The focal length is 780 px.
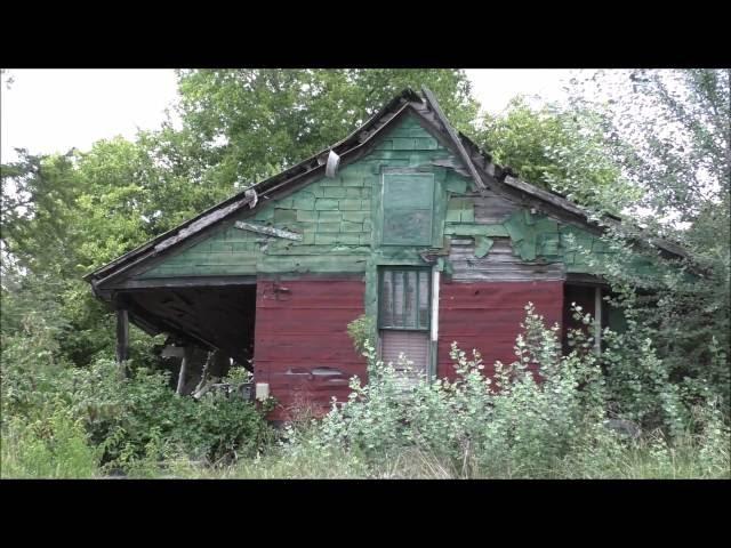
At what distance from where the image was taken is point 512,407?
782cm

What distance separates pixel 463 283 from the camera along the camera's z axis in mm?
11094

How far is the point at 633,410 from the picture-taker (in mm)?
8750

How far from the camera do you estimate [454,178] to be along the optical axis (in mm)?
11117

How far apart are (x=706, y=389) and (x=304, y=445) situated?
14.3 feet

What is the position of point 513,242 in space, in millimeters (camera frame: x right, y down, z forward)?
(2079, -441, 11031)

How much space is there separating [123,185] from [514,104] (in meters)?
14.8

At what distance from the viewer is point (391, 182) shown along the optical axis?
440 inches

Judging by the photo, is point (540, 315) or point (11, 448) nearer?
point (11, 448)

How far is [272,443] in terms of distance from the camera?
34.8 feet

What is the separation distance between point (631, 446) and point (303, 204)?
5.60 meters

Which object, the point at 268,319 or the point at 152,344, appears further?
the point at 152,344

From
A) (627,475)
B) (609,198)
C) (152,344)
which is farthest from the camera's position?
(152,344)

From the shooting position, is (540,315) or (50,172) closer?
(50,172)

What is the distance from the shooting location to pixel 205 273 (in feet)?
37.2

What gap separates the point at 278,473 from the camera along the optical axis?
25.5 ft

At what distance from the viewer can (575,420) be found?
315 inches

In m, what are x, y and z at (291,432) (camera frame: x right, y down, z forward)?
(-0.84, 1.81, 8.98)

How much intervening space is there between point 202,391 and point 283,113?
12.6 m

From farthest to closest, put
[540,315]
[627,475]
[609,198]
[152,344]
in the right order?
[152,344] > [540,315] > [609,198] > [627,475]

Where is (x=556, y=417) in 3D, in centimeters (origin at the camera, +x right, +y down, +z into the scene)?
(190, 142, 778)

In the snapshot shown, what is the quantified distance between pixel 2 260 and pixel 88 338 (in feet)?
30.5

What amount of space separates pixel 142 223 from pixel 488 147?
1208 cm
